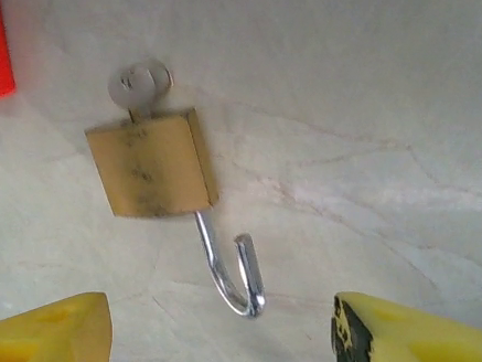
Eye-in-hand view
**If a visual-servo error is the shackle at (x=229, y=272)'s pixel position minus the brass padlock at (x=149, y=163)'s, does the x part of that error point left or right?
A: left
B: right**
B

**From the camera's angle, does the brass padlock at (x=149, y=163) head right if it's pushed away from the shackle at (x=229, y=272)?
A: no
B: yes**
A

**Sorting by position in the frame with the highest in the image listed first, which of the brass padlock at (x=149, y=163) or the shackle at (x=229, y=272) comes first?
A: the shackle
B: the brass padlock**
B

